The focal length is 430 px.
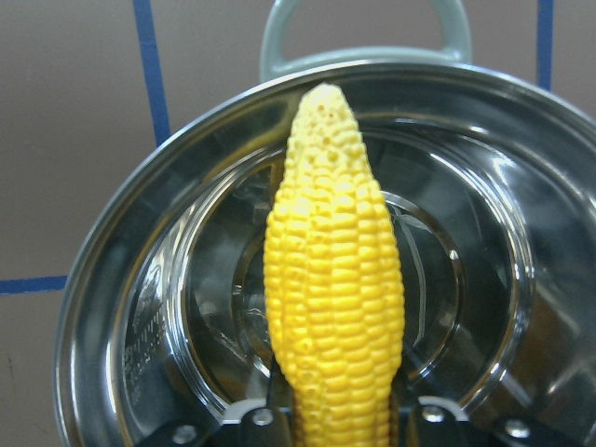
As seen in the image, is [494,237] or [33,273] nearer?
[494,237]

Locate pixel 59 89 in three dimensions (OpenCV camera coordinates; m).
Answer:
(-0.145, -0.079, 0.256)

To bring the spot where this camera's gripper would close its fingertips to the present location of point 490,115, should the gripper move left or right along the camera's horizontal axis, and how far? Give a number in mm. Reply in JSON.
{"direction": "right", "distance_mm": 51}

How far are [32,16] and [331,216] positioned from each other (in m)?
0.239

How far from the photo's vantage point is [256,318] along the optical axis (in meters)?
0.249

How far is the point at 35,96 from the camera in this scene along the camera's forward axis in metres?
0.256

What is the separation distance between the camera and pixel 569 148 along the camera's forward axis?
0.481 ft

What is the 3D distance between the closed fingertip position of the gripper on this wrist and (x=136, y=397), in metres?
0.085

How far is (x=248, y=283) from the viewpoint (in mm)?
244

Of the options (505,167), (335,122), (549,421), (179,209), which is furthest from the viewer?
(549,421)

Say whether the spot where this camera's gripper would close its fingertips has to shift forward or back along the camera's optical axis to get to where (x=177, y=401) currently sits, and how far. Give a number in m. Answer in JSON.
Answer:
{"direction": "forward", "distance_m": 0.053}

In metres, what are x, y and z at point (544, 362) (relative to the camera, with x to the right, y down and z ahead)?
(0.122, 0.071, 0.217)

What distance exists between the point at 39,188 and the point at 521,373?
30.1 cm

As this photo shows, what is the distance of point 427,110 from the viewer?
0.144 meters

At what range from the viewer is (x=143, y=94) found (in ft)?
0.849

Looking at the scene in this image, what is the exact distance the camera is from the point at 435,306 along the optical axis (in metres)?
0.255

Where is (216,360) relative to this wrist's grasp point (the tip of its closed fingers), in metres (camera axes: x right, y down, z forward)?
(-0.060, 0.019, 0.082)

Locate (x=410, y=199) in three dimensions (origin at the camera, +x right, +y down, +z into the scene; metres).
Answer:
(0.059, -0.013, 0.237)

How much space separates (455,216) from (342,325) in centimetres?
13.6

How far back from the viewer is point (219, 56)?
0.256m

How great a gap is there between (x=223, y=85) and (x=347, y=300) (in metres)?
0.184

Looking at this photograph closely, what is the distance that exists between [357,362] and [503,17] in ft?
0.775

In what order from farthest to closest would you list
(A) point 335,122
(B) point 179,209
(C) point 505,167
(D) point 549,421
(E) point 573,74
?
1. (E) point 573,74
2. (D) point 549,421
3. (C) point 505,167
4. (B) point 179,209
5. (A) point 335,122

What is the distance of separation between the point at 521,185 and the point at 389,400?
0.111 m

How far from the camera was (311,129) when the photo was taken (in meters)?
0.124

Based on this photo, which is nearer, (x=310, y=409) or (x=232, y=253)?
(x=310, y=409)

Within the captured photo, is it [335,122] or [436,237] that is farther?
[436,237]
